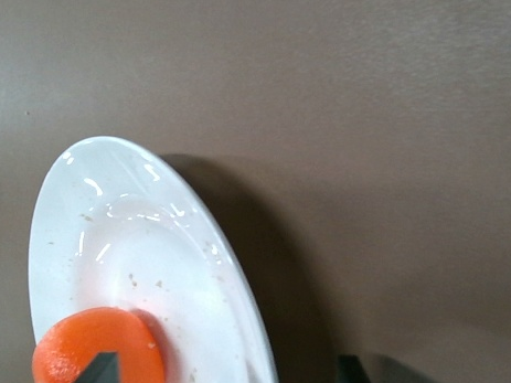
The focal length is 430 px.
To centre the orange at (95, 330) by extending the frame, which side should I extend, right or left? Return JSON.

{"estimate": "left"}

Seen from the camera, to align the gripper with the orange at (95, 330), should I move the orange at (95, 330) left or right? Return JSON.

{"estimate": "right"}

